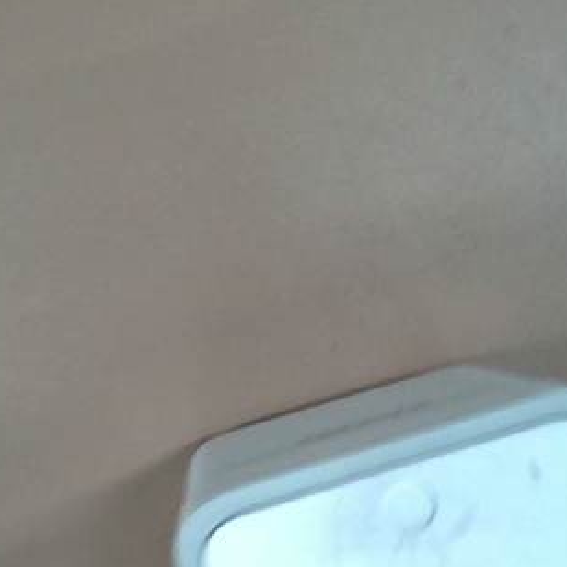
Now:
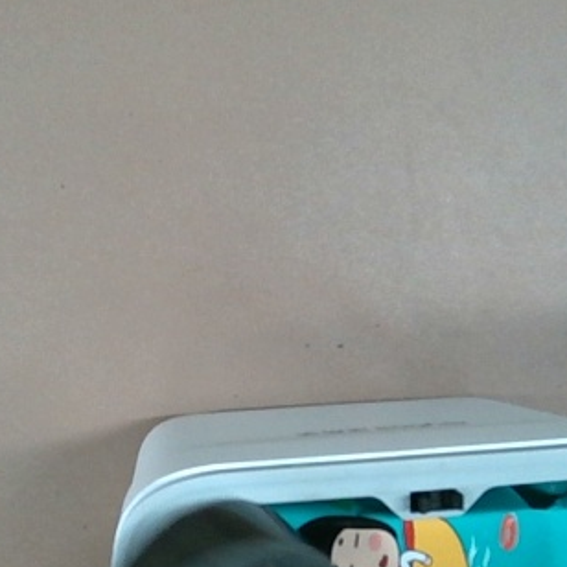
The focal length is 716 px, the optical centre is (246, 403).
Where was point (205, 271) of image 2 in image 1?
[208, 315]
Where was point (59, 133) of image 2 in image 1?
[67, 237]
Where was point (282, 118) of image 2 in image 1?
[240, 176]
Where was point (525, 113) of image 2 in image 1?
[444, 114]
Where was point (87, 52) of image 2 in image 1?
[72, 167]
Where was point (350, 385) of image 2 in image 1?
[349, 378]
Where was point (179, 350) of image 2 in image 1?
[202, 383]
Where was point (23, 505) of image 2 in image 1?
[110, 532]
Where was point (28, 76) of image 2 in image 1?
[32, 199]
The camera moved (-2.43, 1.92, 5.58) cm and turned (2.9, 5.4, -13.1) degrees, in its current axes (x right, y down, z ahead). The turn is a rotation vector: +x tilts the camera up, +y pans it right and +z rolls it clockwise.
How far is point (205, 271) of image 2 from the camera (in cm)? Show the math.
In image 1: (208, 315)
Lens distortion: small
Corrected for the turn = (208, 315) rotated by (-2.9, -5.4, 13.1) degrees = (158, 337)
Shift in y = 337 - 271 = 66 px
Pixels from centre = 337 - 403 = -66 px
Depth = (focal length * move down - pixels from centre * move ahead) / shift = (716 * 1.92 - (-66) * 5.58) / 66 = (1374.72 - (-368.28)) / 66 = 1743 / 66 = 26.4 cm
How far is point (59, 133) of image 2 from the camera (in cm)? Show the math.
In image 1: (67, 237)
Lens distortion: small
Corrected for the turn = (67, 237) rotated by (-2.9, -5.4, 13.1) degrees = (36, 226)
Shift in y = 226 - 133 = 93 px
Pixels from centre = 226 - 403 = -177 px
Depth = (focal length * move down - pixels from centre * move ahead) / shift = (716 * 1.92 - (-177) * 5.58) / 93 = (1374.72 - (-987.66)) / 93 = 2362.38 / 93 = 25.4 cm
